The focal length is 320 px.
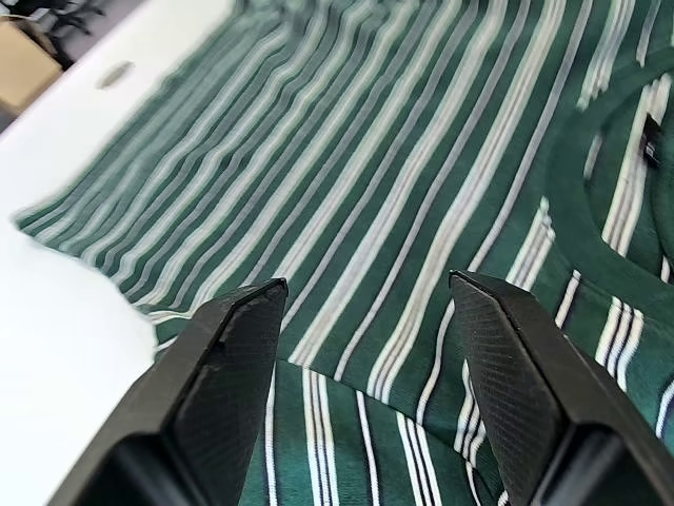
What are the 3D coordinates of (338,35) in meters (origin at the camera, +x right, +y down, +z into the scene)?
(-0.008, -0.214, 0.292)

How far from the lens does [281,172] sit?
9.76 inches

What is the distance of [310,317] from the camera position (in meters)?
0.184

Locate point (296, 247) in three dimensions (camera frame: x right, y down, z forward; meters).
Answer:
(-0.033, -0.015, 0.212)

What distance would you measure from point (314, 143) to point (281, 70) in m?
0.110

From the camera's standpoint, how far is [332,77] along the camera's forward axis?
0.905 ft

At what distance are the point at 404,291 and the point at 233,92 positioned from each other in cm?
26.9

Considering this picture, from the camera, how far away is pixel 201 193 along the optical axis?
265 millimetres

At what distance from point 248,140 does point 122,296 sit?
0.159 m

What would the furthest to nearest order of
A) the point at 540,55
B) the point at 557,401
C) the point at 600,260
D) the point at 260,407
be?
the point at 540,55, the point at 600,260, the point at 260,407, the point at 557,401

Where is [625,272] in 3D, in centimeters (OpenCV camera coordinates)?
(12.7, 0.1, 14.5)

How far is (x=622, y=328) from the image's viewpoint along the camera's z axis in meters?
0.136

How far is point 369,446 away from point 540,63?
0.259 meters

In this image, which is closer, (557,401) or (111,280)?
(557,401)

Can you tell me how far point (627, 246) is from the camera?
0.499ft

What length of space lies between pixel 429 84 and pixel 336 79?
0.267 feet

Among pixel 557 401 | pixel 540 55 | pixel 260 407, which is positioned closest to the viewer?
pixel 557 401

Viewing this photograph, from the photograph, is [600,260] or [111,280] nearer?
[600,260]

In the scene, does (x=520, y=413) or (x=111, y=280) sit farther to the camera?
(x=111, y=280)

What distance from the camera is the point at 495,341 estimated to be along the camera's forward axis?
0.072 meters

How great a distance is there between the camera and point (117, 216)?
0.922ft

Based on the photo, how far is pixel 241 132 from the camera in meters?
0.283

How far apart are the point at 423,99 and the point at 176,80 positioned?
27.4 cm
